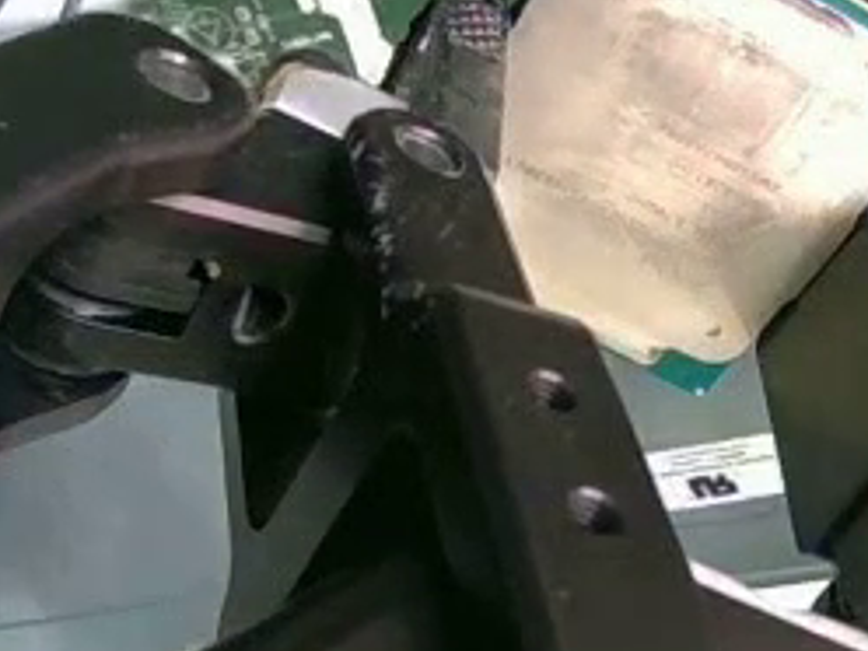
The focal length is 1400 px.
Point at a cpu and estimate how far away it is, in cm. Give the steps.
Location: (701, 169)
Edges: (509, 39), (843, 236)
Span in pixels = √((843 - 509)² + (236 - 39)²) = 388 px
Actual span ≈ 3.9 cm
Distance from the camera = focal length × actual span / span in pixels = 1400 × 3.9 / 388 = 14.1 cm
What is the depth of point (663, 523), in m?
0.081
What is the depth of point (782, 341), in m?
0.149
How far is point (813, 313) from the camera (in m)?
0.144
